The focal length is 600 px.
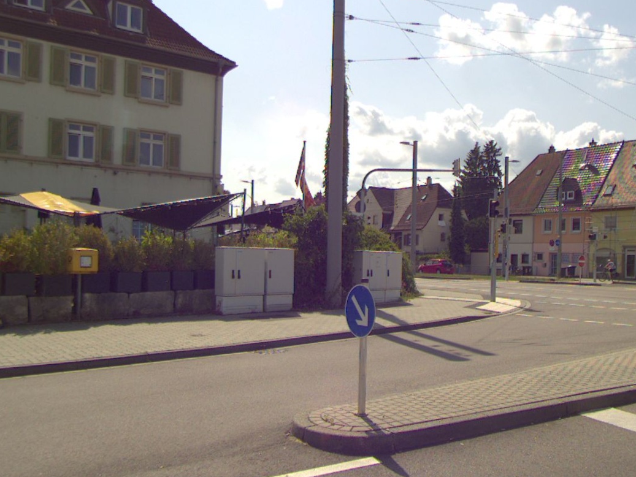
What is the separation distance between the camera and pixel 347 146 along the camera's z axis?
18.7 metres

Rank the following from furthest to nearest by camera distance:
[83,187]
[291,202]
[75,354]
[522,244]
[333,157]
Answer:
[522,244], [83,187], [291,202], [333,157], [75,354]

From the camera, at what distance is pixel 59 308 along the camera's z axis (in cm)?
1196

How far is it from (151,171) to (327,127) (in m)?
14.9

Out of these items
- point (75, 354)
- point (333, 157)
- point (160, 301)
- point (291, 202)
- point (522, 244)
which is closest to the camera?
point (75, 354)

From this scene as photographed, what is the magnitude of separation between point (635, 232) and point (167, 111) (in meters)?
41.6

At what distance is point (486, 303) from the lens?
16.9 meters

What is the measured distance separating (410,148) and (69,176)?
21.9m

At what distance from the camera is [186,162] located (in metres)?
29.4

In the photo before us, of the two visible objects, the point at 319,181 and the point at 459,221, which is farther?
the point at 459,221

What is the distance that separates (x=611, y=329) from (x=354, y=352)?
555cm

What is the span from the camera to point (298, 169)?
25079 millimetres

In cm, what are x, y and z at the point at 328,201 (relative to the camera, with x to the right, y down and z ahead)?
(28, -92, 1584)

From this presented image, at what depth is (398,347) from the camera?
9.20 metres

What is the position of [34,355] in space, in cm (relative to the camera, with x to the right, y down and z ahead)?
(-381, 153, 821)

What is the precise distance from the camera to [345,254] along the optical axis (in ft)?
54.8

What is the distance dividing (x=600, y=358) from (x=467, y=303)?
9319 mm

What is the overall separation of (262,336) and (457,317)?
569 cm

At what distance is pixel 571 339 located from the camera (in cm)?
986

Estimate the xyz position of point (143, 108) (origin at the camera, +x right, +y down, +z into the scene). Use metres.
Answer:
(-8.07, -5.77, 28.35)

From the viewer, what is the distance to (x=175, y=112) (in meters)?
29.2

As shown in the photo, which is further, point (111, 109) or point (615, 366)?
point (111, 109)
